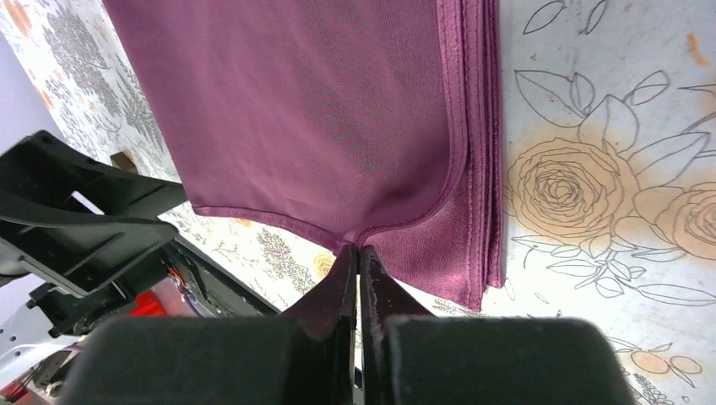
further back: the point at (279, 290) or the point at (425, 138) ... the point at (279, 290)
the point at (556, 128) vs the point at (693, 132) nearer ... the point at (693, 132)
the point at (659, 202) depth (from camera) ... 110 mm
